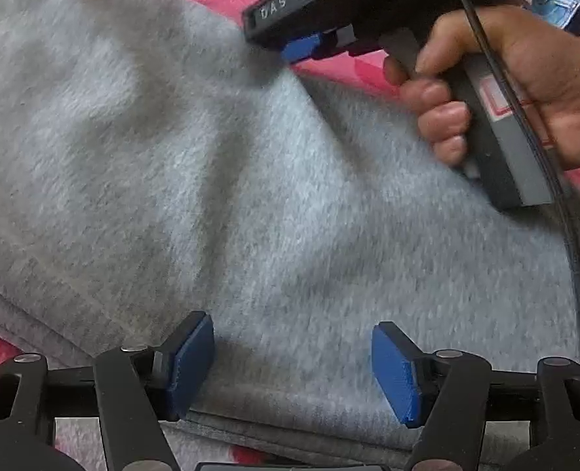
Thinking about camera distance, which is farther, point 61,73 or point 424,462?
point 61,73

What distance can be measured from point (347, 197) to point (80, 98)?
127mm

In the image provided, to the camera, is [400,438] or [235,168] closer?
[400,438]

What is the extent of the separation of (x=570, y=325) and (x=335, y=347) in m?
0.11

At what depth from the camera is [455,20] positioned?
0.19 metres

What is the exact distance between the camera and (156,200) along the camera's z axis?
0.589 ft

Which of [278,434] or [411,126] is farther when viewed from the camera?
[411,126]

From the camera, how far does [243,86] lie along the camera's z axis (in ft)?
0.80

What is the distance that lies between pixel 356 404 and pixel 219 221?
0.272 ft

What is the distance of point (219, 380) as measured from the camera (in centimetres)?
14.0

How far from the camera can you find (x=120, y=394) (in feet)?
0.28

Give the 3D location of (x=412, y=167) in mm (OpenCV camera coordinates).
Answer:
(58, -32, 229)

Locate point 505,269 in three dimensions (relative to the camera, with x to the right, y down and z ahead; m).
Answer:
(0.091, 0.015, 0.197)

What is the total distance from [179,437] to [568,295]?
0.553ft

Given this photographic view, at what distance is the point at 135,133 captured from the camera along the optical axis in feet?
0.66

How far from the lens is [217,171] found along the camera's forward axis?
0.20m

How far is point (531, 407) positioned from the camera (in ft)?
0.29

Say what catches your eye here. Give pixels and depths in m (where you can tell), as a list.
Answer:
- cable (562,204)
- grey sweatpants (81,126): 0.193 m
